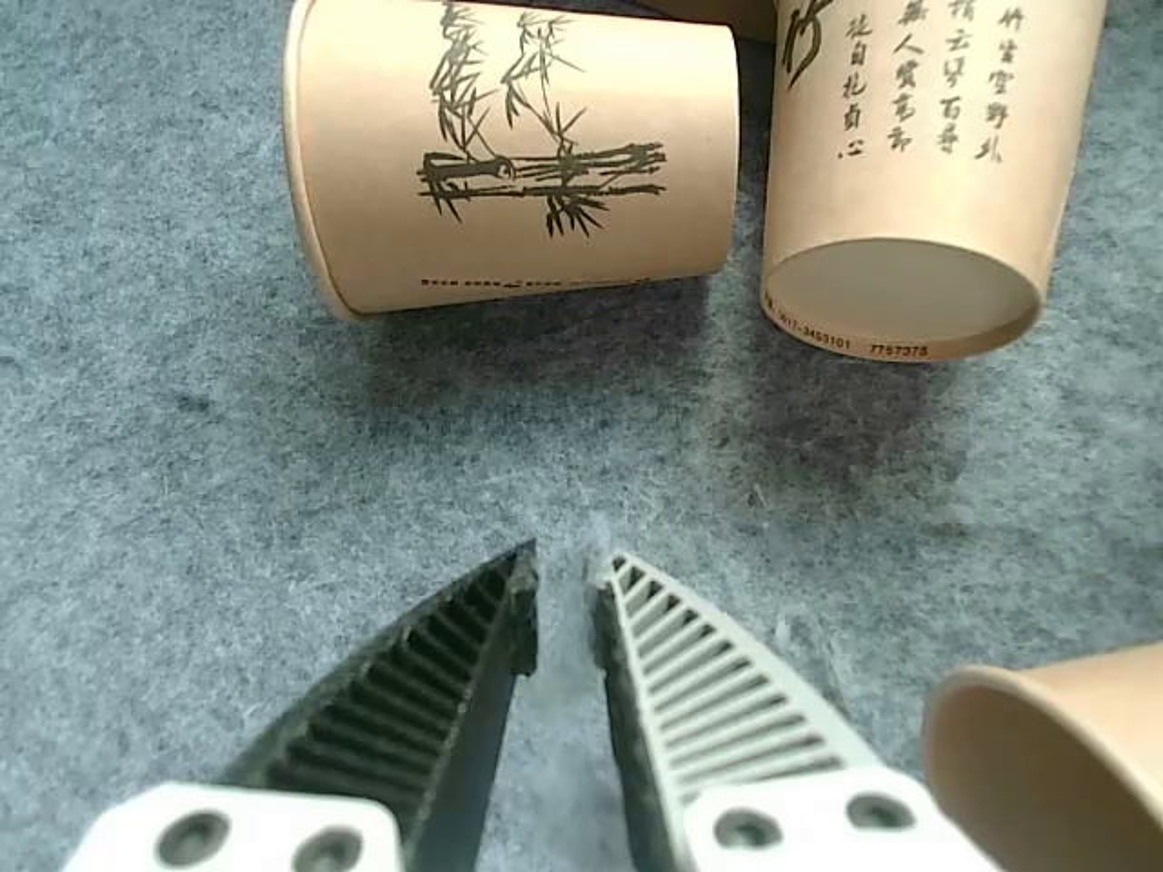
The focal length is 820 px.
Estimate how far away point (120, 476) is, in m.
0.209
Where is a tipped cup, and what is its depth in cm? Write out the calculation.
Position in the image: (516, 157)
Edge pixels: (288, 158), (738, 158)
Span in the image = 738 - 288 = 450 px
Real span ≈ 8.7 cm
Distance from the camera = focal length × real span / span in the image = 820 × 8.7 / 450 = 15.9 cm
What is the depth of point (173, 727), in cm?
18.2
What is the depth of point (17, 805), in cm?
18.0
